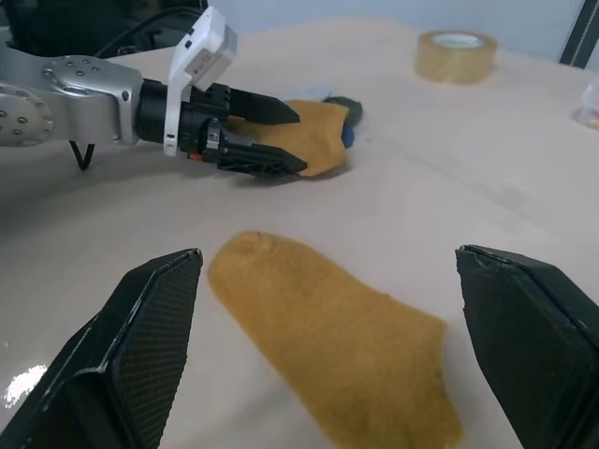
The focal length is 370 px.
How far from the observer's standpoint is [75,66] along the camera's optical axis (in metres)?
0.27

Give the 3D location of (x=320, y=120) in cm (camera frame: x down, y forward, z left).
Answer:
(-9.7, 34.2, -2.5)

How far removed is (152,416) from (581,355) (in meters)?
0.07

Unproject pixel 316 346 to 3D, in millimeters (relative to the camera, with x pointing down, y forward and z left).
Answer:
(64, 192, -12)

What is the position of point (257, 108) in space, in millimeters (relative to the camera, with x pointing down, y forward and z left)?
(-108, 341, 33)

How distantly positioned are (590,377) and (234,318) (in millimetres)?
180

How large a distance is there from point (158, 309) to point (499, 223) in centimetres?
27.0

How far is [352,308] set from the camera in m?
0.21

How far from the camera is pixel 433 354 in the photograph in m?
0.18

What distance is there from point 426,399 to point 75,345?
157mm

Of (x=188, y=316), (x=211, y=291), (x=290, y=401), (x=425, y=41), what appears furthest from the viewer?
(x=425, y=41)

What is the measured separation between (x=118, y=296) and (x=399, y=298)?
183mm

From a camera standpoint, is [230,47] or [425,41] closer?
[230,47]

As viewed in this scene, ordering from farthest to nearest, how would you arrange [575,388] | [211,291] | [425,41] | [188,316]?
1. [425,41]
2. [211,291]
3. [188,316]
4. [575,388]

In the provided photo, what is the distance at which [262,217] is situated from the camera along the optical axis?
282 mm

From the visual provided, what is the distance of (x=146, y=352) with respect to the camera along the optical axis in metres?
0.07

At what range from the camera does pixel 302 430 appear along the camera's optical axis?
6.49 inches

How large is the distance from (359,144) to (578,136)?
0.23 m

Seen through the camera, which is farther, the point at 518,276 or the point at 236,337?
the point at 236,337

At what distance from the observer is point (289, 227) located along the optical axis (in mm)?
273

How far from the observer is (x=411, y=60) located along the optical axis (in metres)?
0.57

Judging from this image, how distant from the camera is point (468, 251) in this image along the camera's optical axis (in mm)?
95
